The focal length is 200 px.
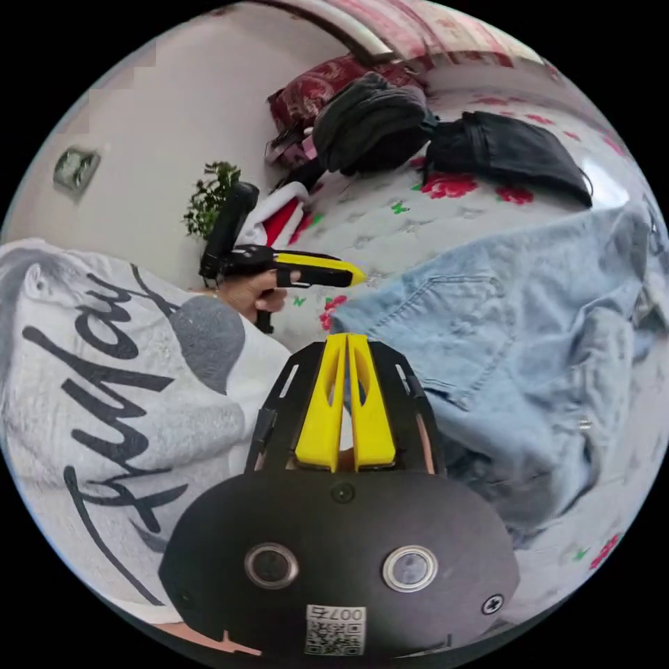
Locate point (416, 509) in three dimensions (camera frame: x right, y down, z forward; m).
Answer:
(0.022, 0.044, 0.038)

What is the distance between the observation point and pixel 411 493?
0.137ft

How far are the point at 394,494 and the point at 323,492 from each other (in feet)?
0.065

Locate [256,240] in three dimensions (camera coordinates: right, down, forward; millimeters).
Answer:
(-356, -482, 823)

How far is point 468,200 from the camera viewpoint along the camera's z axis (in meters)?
0.406

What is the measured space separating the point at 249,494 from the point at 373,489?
0.035 m

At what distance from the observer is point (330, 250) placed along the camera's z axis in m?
0.700

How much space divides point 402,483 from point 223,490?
0.053 m

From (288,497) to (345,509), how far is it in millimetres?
16

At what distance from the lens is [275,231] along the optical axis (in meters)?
0.870

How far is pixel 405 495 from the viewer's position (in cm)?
4.1

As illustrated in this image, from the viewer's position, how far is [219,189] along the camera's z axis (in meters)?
0.929

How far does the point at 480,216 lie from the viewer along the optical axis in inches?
14.75

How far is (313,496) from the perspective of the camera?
0.143 feet

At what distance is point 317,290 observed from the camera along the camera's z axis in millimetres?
658

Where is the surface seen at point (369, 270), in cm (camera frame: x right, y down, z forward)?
(11.2, -20.8, 54.8)
